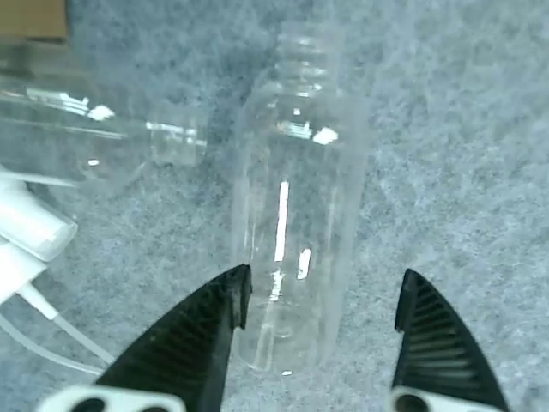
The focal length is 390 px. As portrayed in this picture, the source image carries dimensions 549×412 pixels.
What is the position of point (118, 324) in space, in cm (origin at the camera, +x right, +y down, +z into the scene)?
(-7.4, 5.3, 17.4)

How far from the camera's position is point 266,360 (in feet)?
0.594

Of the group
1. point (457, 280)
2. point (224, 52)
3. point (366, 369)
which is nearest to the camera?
point (224, 52)

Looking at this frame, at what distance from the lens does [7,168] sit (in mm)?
146

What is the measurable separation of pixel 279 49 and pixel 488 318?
0.463 feet

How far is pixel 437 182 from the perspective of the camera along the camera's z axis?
0.145m

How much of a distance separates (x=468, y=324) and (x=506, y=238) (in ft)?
0.141

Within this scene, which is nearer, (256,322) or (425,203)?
(425,203)

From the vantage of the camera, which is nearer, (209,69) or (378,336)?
(209,69)

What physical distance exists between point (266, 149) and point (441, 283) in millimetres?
92

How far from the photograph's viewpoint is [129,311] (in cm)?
17.1

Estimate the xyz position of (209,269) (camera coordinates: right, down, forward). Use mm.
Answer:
(-31, 27, 162)

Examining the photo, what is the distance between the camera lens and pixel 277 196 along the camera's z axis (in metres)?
0.148

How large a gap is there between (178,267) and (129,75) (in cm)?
7.6

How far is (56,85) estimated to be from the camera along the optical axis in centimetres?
13.4

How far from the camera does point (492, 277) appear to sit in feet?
0.527

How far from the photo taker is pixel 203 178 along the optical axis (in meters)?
0.146

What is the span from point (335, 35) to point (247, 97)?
35 mm

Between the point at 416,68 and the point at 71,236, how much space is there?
0.144 m

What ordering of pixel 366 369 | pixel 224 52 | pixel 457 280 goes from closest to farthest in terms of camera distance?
pixel 224 52
pixel 457 280
pixel 366 369

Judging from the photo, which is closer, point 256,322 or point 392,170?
point 392,170

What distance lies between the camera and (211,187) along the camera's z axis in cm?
14.8

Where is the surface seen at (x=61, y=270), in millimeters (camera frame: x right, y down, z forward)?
(-94, 27, 164)
